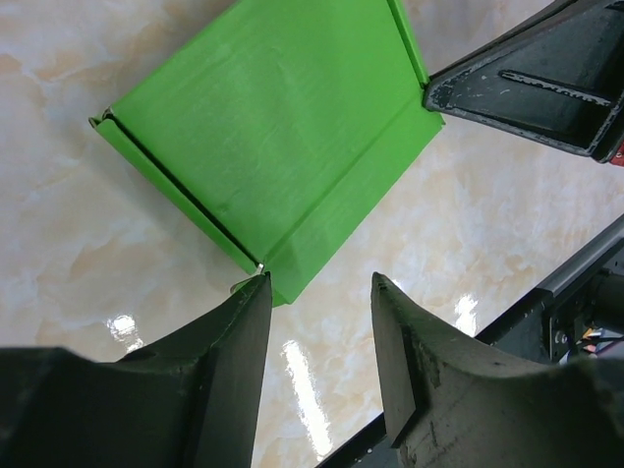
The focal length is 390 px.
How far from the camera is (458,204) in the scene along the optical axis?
273mm

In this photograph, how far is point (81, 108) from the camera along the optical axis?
0.14m

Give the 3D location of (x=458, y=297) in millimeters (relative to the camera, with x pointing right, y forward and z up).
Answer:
(114, 295, -49)

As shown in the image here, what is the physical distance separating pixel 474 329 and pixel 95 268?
0.28 metres

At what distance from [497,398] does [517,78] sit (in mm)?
169

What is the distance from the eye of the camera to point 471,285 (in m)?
0.30

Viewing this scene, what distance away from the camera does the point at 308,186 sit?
0.534ft

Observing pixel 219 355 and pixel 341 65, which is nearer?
pixel 219 355

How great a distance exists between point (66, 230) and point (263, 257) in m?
0.07

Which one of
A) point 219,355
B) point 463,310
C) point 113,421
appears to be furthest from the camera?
point 463,310

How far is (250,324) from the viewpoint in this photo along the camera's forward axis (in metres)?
0.11

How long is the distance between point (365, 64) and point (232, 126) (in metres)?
0.07

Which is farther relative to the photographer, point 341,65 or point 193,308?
point 193,308

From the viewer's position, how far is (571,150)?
0.18 m

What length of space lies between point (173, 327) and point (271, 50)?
0.409 ft

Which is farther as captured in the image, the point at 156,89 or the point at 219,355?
the point at 156,89

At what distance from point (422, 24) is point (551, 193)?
8.54 inches

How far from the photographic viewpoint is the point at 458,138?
25.9 cm

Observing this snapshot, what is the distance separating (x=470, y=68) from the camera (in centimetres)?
17.2

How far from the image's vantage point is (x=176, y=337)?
0.09 m

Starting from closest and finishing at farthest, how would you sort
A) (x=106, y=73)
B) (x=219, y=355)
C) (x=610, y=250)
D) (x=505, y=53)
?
(x=219, y=355), (x=106, y=73), (x=505, y=53), (x=610, y=250)

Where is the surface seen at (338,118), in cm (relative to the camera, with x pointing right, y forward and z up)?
(1.1, 16.2, 4.9)

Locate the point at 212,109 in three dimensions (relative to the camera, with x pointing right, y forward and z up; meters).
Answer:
(-0.034, 0.133, 0.043)
